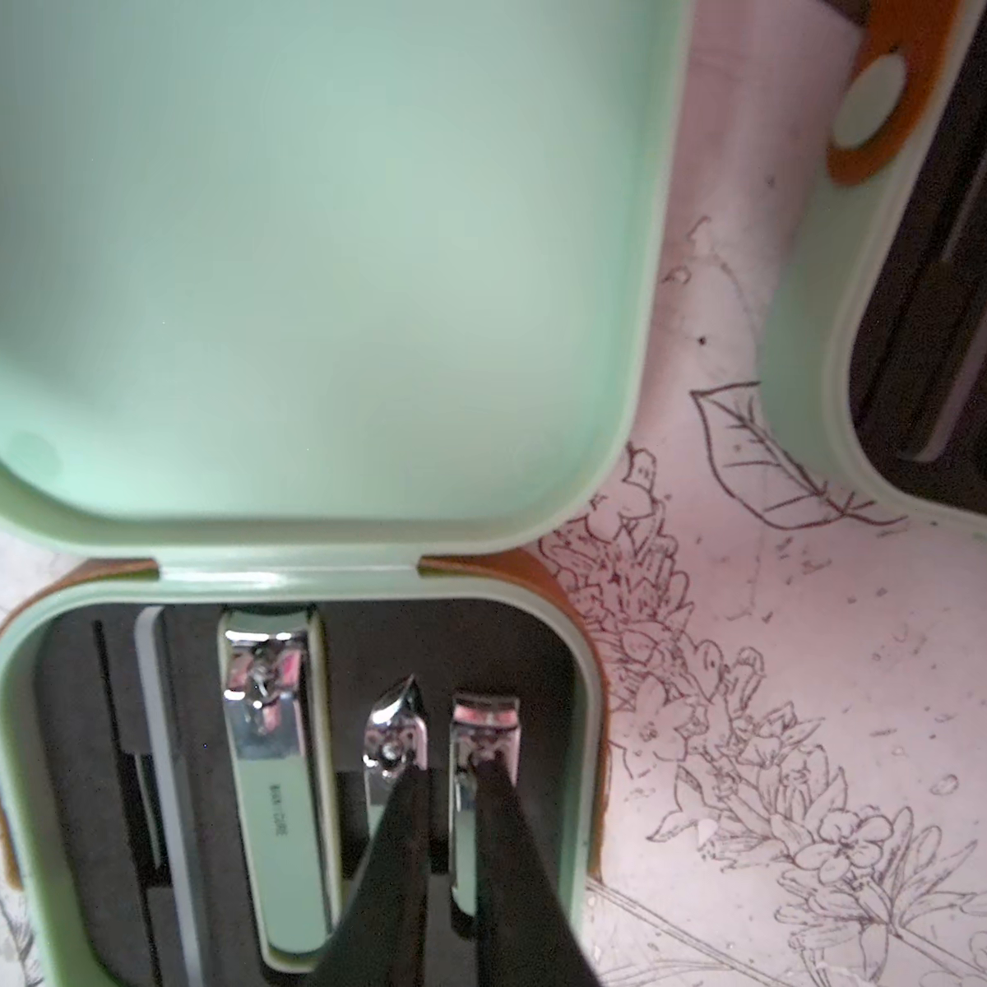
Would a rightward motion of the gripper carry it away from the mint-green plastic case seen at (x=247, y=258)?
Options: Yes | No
Yes
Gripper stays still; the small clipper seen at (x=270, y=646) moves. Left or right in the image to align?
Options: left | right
right
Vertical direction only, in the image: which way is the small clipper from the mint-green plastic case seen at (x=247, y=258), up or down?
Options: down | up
down
